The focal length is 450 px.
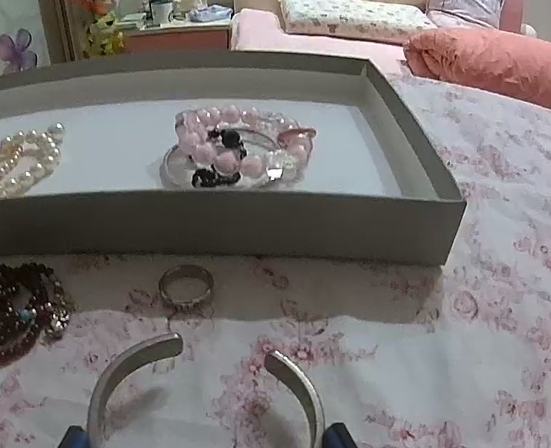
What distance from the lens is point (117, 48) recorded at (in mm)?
1964

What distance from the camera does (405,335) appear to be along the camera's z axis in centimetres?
16.3

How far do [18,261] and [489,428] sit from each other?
0.693 feet

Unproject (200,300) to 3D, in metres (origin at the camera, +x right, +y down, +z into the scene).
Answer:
(-0.029, 0.029, 0.168)

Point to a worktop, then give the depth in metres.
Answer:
[536, 359], 0.157 metres

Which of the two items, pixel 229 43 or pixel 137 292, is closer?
pixel 137 292

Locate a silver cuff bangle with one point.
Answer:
(202,431)

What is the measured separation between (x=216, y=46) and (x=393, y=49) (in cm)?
75.6

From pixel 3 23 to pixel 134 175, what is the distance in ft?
5.876

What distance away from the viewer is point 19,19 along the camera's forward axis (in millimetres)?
1592

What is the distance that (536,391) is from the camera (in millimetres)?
144

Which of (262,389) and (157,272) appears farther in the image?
(157,272)

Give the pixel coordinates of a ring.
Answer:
[186, 285]

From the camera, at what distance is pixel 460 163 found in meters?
0.283

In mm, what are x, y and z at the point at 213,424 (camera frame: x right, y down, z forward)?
(-19, 62, 129)

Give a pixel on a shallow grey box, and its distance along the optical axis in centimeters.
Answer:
[136, 229], 17.9 centimeters

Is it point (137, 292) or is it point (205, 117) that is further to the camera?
point (205, 117)

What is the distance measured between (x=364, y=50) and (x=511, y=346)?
159.8 cm

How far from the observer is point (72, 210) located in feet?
0.562

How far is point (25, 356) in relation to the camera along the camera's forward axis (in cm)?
14.3

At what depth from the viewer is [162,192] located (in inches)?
6.60
